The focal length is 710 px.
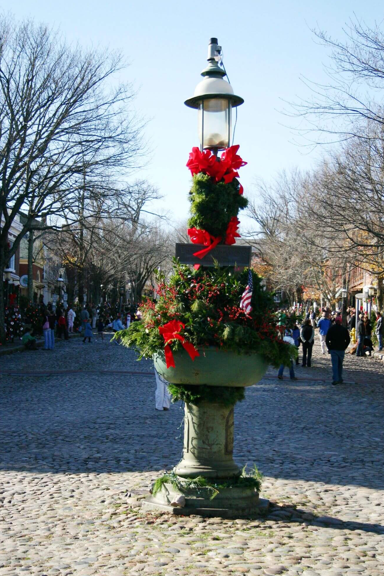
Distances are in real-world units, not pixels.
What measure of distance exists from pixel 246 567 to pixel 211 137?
3.59m

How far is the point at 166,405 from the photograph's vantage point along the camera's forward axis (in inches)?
471

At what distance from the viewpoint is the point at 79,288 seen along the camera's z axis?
54.6 meters

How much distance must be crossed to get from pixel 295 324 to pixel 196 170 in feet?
5.10

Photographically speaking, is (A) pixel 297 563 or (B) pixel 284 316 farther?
(B) pixel 284 316

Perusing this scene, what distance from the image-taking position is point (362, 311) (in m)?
36.7

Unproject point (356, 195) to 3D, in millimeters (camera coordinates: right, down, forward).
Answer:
(4993, -2813, 21509)

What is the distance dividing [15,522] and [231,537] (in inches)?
65.8

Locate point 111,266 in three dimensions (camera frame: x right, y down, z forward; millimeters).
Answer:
(-6644, -1794, 58110)

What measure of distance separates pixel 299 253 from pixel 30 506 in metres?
37.2

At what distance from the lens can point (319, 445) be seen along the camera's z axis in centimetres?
885

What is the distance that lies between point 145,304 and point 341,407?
818cm

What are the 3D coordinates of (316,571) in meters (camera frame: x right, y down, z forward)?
(0.74, 1.68, 4.20)

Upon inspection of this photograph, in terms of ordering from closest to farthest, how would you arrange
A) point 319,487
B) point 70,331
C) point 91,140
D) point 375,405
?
point 319,487
point 375,405
point 91,140
point 70,331

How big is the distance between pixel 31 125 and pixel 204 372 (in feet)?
76.6

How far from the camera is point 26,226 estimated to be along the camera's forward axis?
29533mm

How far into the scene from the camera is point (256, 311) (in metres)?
5.67

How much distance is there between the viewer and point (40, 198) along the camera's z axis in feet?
94.2

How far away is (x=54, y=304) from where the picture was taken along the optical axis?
205 ft

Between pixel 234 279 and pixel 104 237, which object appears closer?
pixel 234 279

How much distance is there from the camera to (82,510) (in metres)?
5.72

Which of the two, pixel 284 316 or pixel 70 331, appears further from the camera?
pixel 70 331

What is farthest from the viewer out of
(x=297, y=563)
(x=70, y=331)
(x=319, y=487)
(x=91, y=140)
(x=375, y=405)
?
(x=70, y=331)
